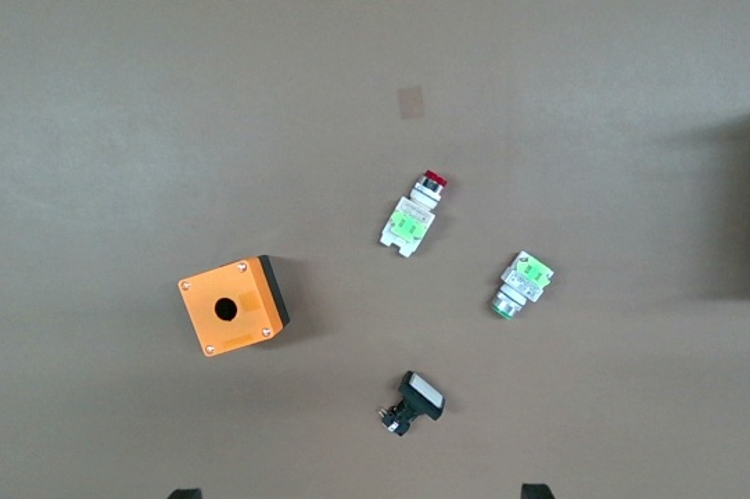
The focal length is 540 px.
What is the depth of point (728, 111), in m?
0.506
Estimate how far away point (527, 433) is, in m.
0.571
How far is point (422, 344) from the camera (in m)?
0.559
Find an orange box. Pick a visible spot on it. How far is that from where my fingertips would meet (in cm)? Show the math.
Where the fingertips would meet: at (365, 498), depth ≈ 16.4 cm
Orange box: at (236, 309), depth ≈ 50.7 cm
Forward = object depth − fingertip depth = 50.7 − 16.4 = 34.3 cm
Right of the fingertips ≈ -14.3 cm
Down from the fingertips ≈ -4.9 cm
Straight-line distance = √(forward² + right² + down²) = √(34.3² + (-14.3)² + (-4.9)²) = 37.5 cm
